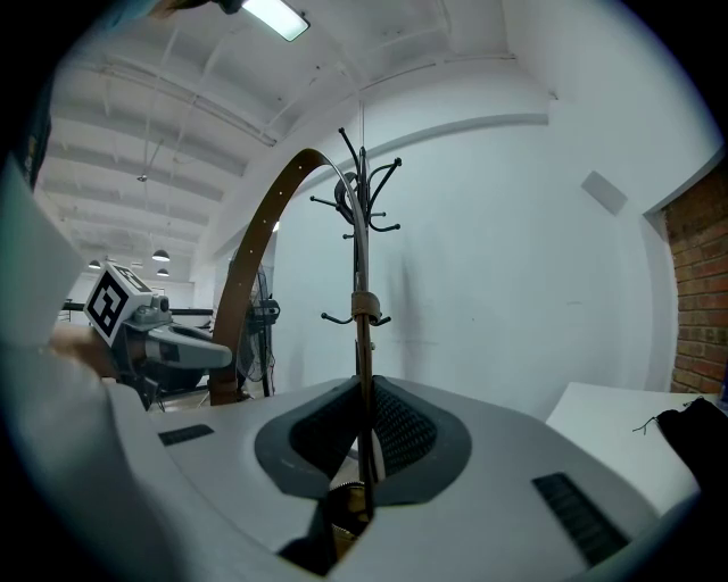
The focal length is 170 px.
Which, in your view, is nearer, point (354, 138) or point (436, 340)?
point (436, 340)

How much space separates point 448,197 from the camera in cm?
80.0

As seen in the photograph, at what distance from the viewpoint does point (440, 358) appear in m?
0.75

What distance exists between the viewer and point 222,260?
2743 millimetres

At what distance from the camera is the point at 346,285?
107.2cm

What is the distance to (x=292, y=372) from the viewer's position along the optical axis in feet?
4.14

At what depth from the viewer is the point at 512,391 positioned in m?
0.56

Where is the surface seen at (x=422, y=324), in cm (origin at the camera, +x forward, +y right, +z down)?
(81.2, 27.8, 16.8)

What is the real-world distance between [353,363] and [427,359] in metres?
0.45

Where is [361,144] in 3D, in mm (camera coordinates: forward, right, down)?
(1078, -36, -1109)

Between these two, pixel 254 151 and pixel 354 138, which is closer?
pixel 354 138

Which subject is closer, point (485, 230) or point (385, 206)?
point (485, 230)

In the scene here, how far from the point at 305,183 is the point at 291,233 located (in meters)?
0.48

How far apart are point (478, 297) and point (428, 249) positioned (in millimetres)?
336

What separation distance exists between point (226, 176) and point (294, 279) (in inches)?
116.21

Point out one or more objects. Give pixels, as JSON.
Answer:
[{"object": "ceiling light", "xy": [275, 18]}]

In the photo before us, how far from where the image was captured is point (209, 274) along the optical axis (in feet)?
9.87

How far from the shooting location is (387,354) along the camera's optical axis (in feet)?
2.90
